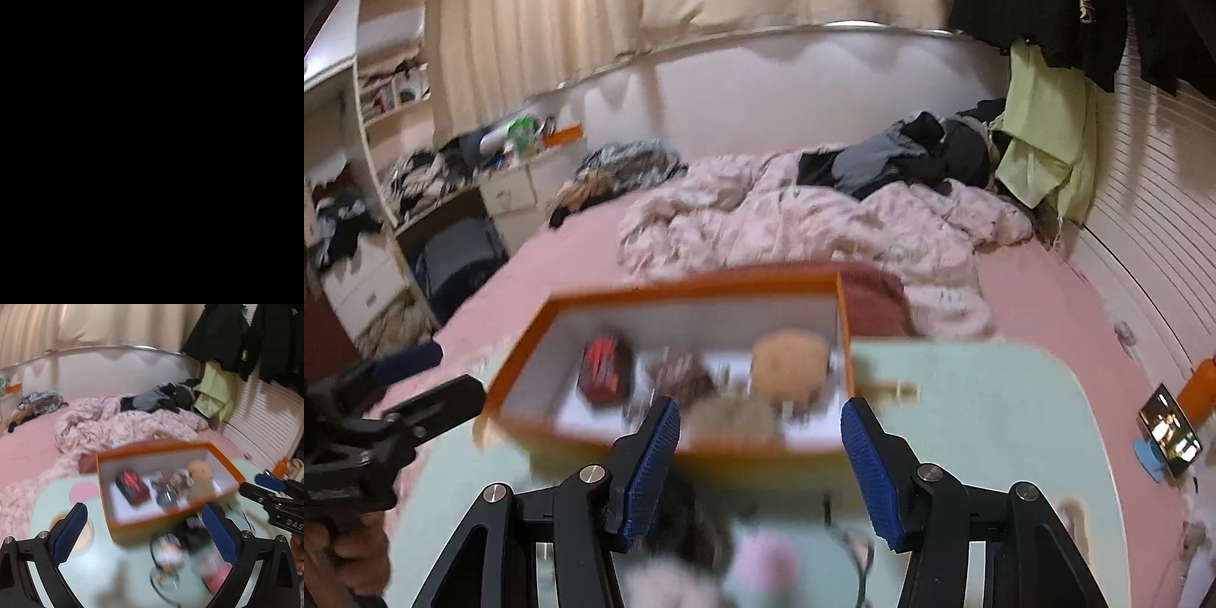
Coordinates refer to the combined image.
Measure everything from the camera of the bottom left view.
The picture puts the crumpled quilt at <121, 425> at a depth of 650 mm.
The picture puts the pale green mat at <98, 573> at a depth of 133 mm.
Relative to the camera, the orange box at <156, 447> sits at a depth of 261 mm.
The depth of the point at <214, 412> is 1028 mm.
Of the tan plush at <201, 472> and the point at <186, 345>, the one farther from the camera is the point at <186, 345>.
Seen from the camera, the point at <190, 402> lies at a depth of 1169 mm.
